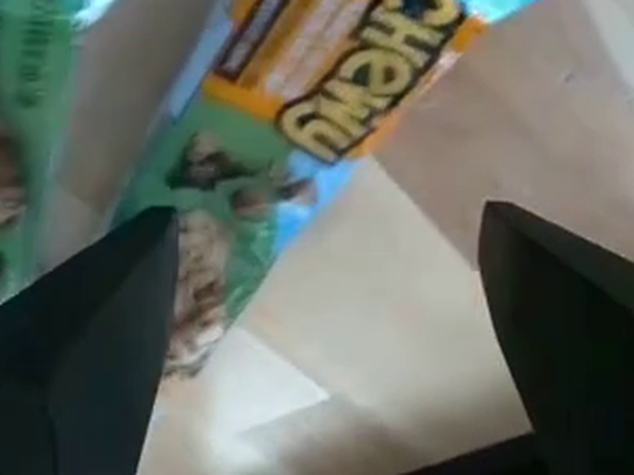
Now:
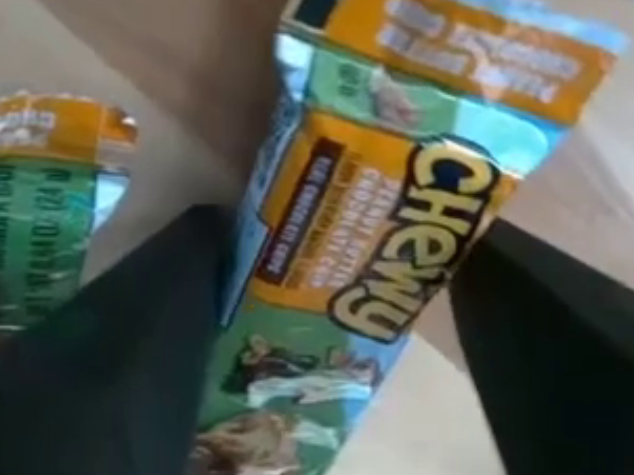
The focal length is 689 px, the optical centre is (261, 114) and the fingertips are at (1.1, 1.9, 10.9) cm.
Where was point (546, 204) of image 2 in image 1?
[527, 56]
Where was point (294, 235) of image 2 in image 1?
[257, 34]
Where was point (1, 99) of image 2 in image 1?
out of view
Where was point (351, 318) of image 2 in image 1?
[296, 132]
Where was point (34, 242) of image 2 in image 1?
[28, 30]
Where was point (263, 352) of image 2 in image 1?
[208, 150]
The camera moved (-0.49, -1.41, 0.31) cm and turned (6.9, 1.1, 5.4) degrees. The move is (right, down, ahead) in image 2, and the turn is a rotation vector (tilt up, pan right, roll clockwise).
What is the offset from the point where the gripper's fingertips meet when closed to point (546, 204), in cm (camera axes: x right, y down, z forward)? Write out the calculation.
Match in image 1: (527, 56)
Lens distortion: small
Without the rotation = (527, 56) rotated by (-6.9, -1.1, -5.4) degrees = (508, 115)
Shift in y = 115 - 204 = -89 px
Pixels from centre = 115 - 114 = 1 px
Depth = (focal length * move down - pixels from centre * move ahead) / shift = (689 * (-1.41) - 1 * 0.31) / (-89) = (-971.49 - 0.31) / (-89) = -971.8 / (-89) = 10.9 cm
Right of the camera = (x - centre x) * depth / focal length = (546 - 261) * 10.9 / 689 = 4.5 cm
Down from the camera = (y - centre y) * depth / focal length = (204 - 114) * 10.9 / 689 = 1.4 cm
Offset = (right, down, depth) - fingertips = (4.5, 1.4, 10.9) - (1.1, 1.9, 10.9) = (3.4, -0.5, 0.0) cm
Between the fingers? maybe
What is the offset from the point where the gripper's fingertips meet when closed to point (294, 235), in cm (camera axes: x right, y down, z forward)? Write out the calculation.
Match in image 1: (257, 34)
Lens distortion: small
Without the rotation = (257, 34) rotated by (-6.9, -1.1, -5.4) degrees = (240, 119)
Shift in y = 119 - 235 = -116 px
Pixels from centre = 119 - 114 = 5 px
Depth = (focal length * move down - pixels from centre * move ahead) / shift = (689 * (-1.41) - 5 * 0.31) / (-116) = (-971.49 - 1.55) / (-116) = -973.04 / (-116) = 8.4 cm
Right of the camera = (x - centre x) * depth / focal length = (294 - 261) * 8.4 / 689 = 0.4 cm
Down from the camera = (y - centre y) * depth / focal length = (235 - 114) * 8.4 / 689 = 1.5 cm
Offset = (right, down, depth) - fingertips = (0.4, 1.5, 8.4) - (1.1, 1.9, 10.9) = (-0.7, -0.4, -2.5) cm
Between the fingers? maybe
